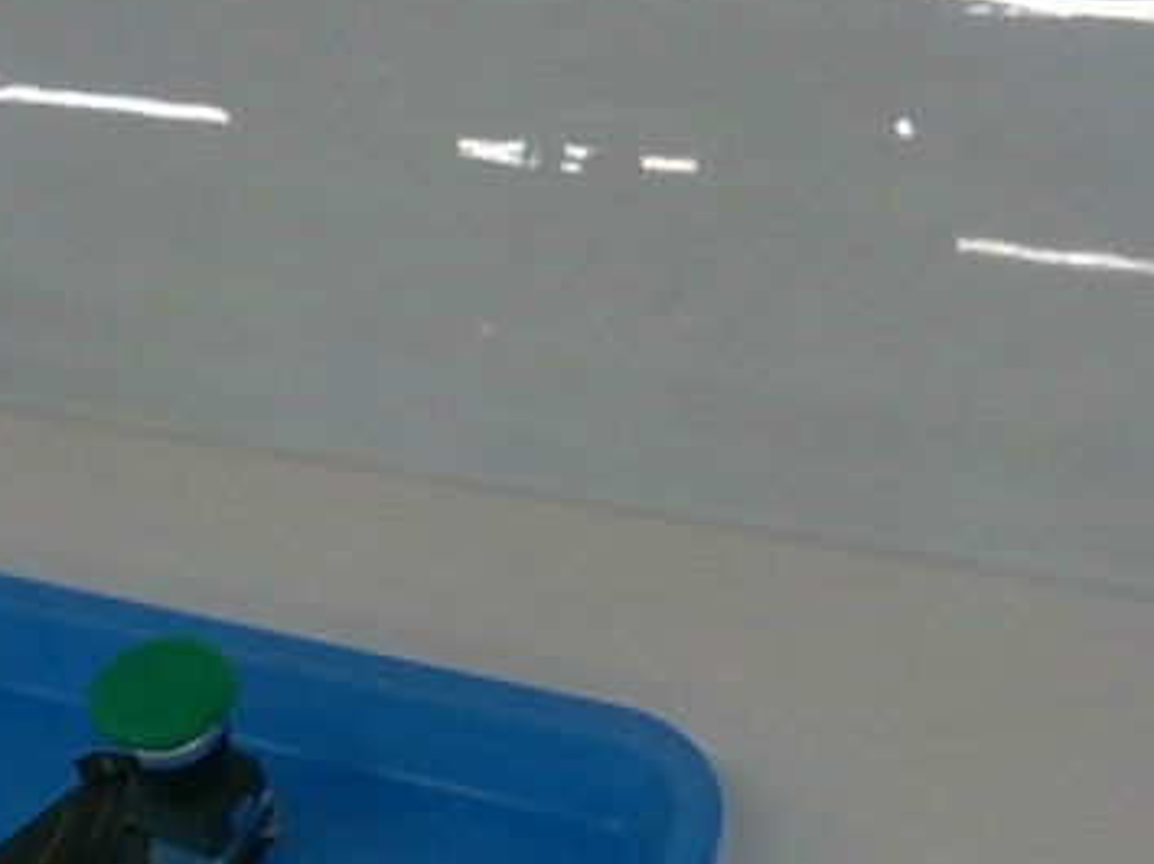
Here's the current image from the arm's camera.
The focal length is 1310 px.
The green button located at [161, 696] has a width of 38 millimeters.
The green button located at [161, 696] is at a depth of 343 millimeters.
